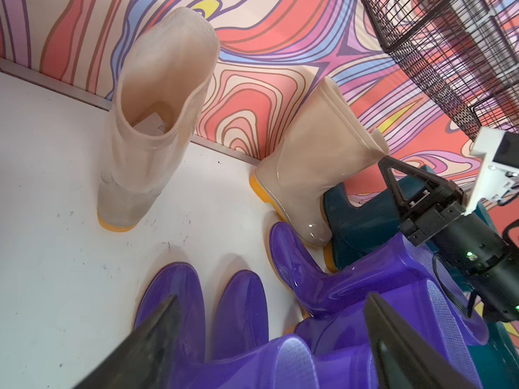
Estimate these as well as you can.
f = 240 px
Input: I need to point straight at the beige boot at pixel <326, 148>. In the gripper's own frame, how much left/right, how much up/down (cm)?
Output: 9.2 centimetres right, 5.7 centimetres down
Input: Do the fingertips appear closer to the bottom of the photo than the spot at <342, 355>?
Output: no
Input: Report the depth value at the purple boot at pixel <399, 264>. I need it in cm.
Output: 30.2 centimetres
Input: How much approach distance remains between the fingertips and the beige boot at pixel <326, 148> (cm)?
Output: 31.5 centimetres
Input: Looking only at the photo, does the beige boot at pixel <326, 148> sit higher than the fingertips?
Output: yes
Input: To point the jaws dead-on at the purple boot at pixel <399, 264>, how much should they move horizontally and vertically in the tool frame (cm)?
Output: 16.2 centimetres right, 14.5 centimetres down
